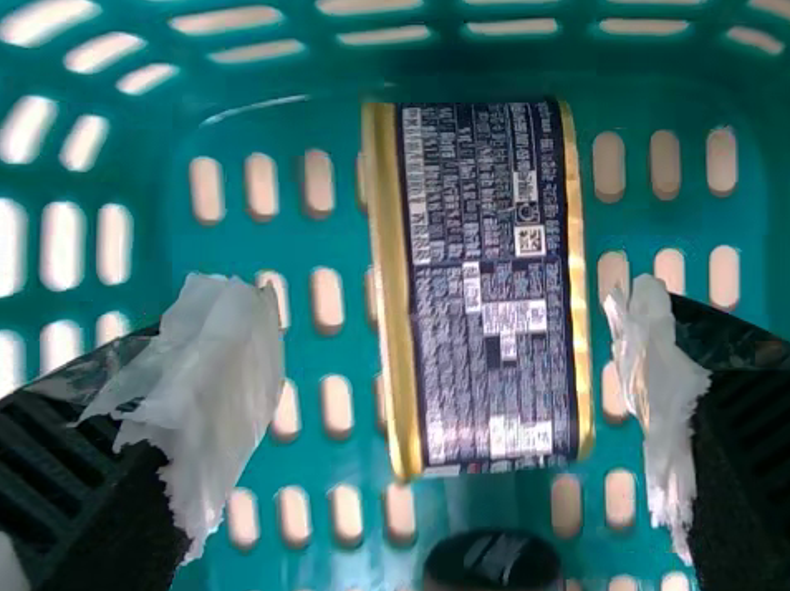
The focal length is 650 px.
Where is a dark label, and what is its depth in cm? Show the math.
Position in the image: (484, 197)
Edges: (479, 104), (497, 469)
Size in the image = sqrt((497 - 479)**2 + (469 - 104)**2) = 365 px
Real size ~ 9.0 cm
Depth = focal length * real size / size in the image = 650 * 9.0 / 365 = 16.0 cm
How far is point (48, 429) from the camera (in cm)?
8.8
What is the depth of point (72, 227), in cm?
17.3
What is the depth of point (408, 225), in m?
0.16
